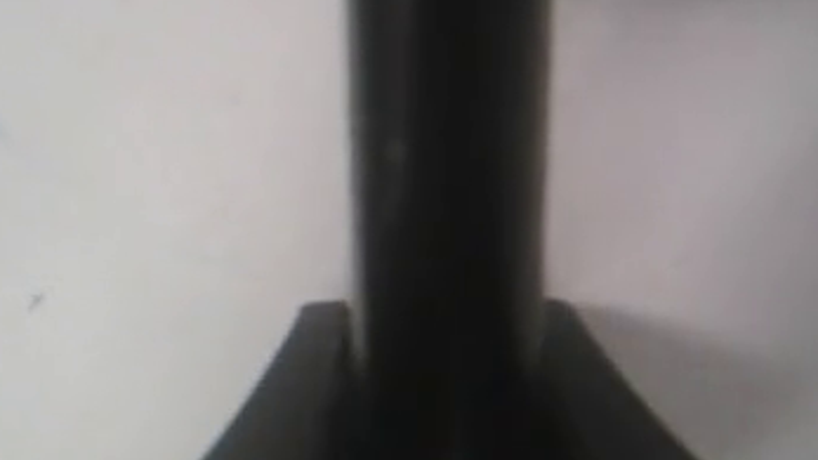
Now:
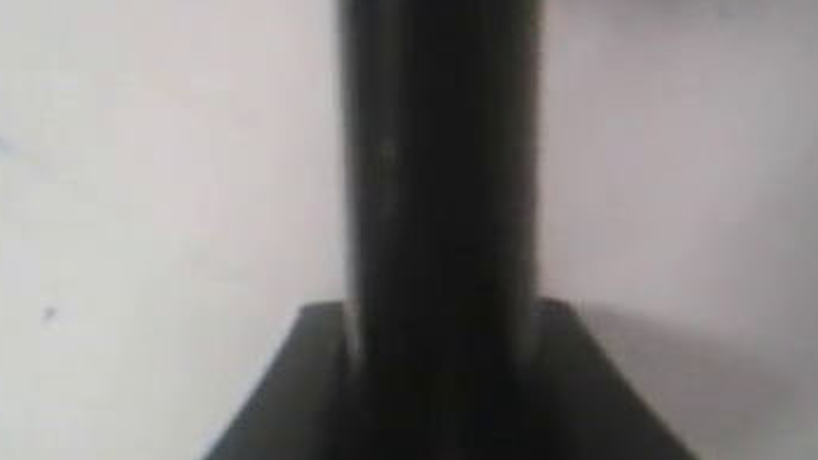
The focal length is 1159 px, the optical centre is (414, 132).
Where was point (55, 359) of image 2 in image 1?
[37, 351]
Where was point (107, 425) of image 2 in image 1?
[90, 419]
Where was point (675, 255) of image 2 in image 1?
[674, 249]
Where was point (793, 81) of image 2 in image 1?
[798, 71]
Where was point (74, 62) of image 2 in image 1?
[60, 44]
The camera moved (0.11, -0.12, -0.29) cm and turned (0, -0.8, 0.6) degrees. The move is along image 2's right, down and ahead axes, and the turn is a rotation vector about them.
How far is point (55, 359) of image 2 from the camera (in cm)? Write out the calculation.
Same point in image 1: (37, 351)
Lens distortion: small
Without the rotation = (37, 351) rotated by (0, 0.8, -0.6) degrees = (57, 354)
Disparity in y = 354 - 359 = -5 px, too small to triangulate
Estimated depth: about 14.7 cm
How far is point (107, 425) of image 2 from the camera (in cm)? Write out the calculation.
Same point in image 1: (90, 419)
Lens distortion: small
Without the rotation = (90, 419) rotated by (0, 0.8, -0.6) degrees = (110, 421)
Disparity in y = 421 - 425 = -4 px, too small to triangulate
Estimated depth: about 15.3 cm
